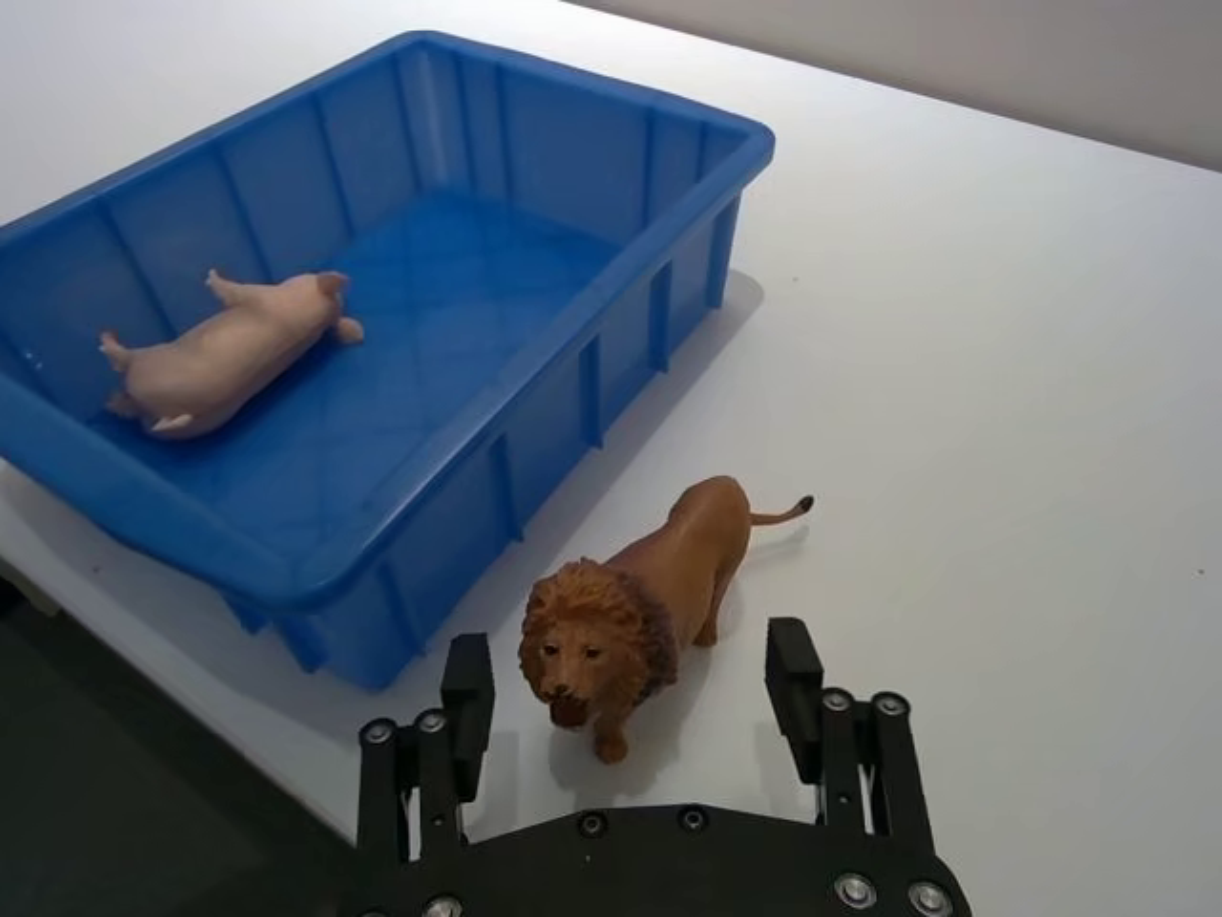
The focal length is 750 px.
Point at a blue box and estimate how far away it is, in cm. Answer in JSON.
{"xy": [611, 363], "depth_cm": 24.8}
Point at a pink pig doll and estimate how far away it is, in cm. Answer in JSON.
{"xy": [230, 352], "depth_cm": 25.1}
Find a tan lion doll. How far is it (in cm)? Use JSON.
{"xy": [642, 591], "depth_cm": 16.1}
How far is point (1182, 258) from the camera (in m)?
0.343
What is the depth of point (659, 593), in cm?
16.8
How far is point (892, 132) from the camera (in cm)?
42.3
